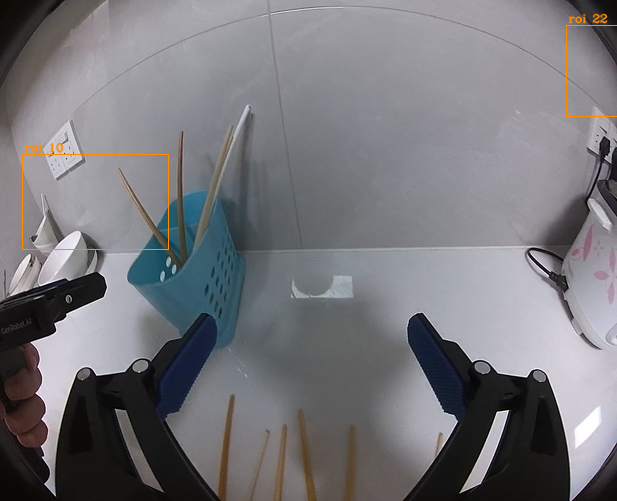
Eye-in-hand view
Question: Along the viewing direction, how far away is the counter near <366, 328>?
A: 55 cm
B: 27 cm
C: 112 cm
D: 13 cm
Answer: B

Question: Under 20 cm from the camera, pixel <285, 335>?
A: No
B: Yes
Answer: A

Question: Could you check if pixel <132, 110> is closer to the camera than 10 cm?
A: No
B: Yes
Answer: A

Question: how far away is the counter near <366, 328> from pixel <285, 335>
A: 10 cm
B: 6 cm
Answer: A

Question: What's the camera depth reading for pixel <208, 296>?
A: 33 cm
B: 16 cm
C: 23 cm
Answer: C

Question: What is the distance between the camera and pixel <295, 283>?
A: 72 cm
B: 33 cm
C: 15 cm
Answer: B

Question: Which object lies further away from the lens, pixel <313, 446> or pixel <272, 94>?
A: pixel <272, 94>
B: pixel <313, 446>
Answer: A

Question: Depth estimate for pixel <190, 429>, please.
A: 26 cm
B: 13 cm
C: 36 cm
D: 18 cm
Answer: D

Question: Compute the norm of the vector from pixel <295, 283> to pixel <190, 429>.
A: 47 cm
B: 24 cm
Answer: B

